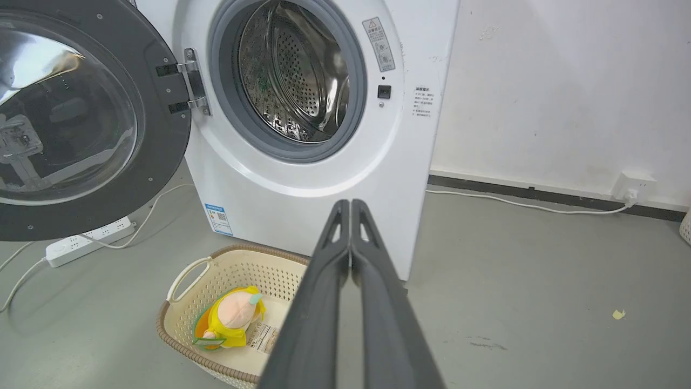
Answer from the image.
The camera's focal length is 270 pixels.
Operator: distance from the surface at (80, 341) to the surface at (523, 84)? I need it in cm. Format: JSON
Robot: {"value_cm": 138.5}
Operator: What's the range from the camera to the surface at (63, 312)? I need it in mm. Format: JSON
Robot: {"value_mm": 637}
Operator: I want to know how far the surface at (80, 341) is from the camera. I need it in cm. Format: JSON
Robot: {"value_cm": 57.4}
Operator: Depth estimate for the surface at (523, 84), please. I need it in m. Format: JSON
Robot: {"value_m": 0.823}
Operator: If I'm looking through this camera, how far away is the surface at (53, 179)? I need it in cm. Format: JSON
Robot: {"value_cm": 43.8}
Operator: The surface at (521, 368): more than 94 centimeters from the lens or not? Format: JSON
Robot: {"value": false}
